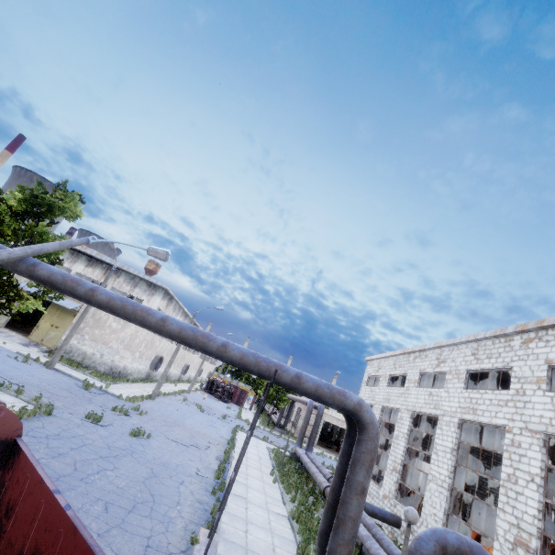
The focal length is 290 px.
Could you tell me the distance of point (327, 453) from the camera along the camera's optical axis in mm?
42032

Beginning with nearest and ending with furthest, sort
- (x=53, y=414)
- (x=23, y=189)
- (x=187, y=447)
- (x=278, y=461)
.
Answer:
(x=53, y=414), (x=23, y=189), (x=187, y=447), (x=278, y=461)

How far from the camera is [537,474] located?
33.6 ft

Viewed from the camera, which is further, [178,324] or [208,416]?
[208,416]

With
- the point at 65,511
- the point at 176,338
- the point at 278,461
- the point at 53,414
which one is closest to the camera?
the point at 65,511

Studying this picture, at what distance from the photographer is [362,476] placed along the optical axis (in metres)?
7.35

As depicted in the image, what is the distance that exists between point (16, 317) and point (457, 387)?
2239cm

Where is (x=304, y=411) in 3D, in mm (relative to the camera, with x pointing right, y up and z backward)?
(4059, -20692, -44766)

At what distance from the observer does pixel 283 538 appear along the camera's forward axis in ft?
35.2

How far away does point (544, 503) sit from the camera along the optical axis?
9.80 meters

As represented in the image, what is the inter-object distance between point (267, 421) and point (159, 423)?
30.6m

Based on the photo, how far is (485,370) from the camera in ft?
47.7

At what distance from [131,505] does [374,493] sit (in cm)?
1679

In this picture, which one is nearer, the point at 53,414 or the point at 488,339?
the point at 53,414

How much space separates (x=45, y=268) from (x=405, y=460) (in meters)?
20.9

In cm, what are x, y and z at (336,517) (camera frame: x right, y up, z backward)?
(146, -600, -722)

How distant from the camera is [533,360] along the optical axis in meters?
12.2

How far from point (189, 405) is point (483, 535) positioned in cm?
2665

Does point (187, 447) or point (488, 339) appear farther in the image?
point (187, 447)

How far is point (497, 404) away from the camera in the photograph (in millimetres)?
12964

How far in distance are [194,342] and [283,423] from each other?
41.1 metres

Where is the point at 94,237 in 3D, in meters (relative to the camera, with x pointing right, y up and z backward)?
(-6.83, 1.47, -10.87)

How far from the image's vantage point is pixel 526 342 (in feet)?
42.2
